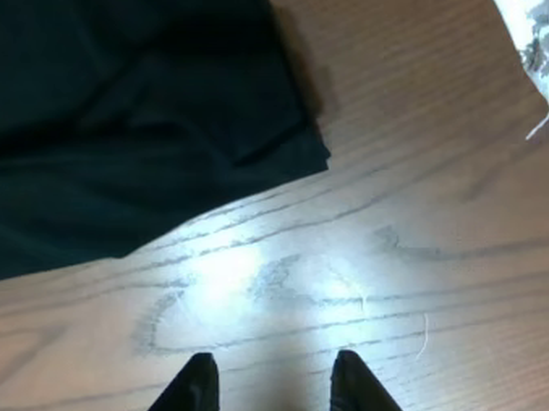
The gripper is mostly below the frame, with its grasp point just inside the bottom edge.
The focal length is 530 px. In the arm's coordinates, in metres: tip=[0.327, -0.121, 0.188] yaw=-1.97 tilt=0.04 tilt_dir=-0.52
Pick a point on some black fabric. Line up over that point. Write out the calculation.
Black fabric: at (33, 99)
Where the gripper would land: (275, 124)
Offset right in the image ≈ -0.129 m
Offset up in the image ≈ 0.012 m
Image right, in the arm's axes = (cos(yaw), sin(yaw)) = (cos(-1.97), sin(-1.97)) = (-0.389, -0.921)
Image up, in the arm's axes = (-sin(yaw), cos(yaw)) = (0.921, -0.389)
Move = offset right × image right + offset up × image up = -0.129 × (-0.389, -0.921) + 0.012 × (0.921, -0.389) = (0.061, 0.114) m
Goal = tip + move = (0.327, -0.121) + (0.061, 0.114) = (0.388, -0.007) m
Distance to move = √(0.061² + 0.114²) = 0.129 m
Lined up before the move (within 0.02 m)? 0.129 ≥ 0.02, so no
